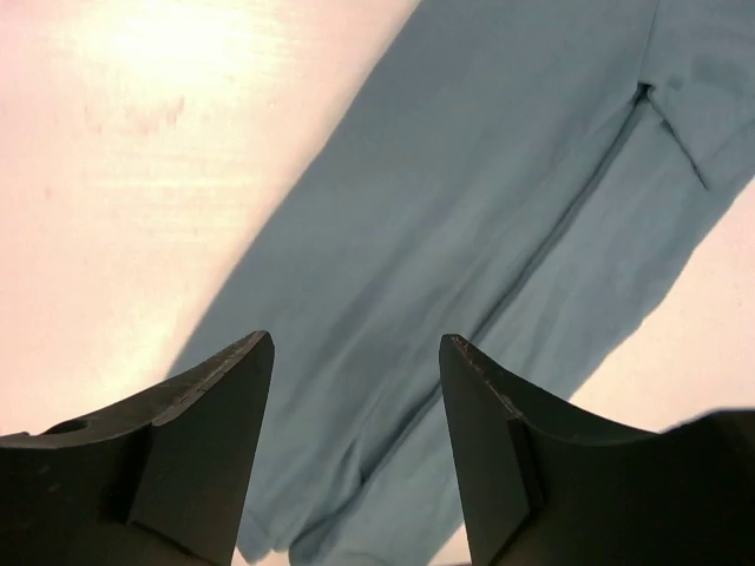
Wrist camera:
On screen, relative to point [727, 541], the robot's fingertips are higher.
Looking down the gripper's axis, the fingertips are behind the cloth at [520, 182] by 15.3 cm.
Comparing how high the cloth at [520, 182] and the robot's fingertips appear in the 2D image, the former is higher.
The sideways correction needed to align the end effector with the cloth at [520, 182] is 9.7 cm to the right.
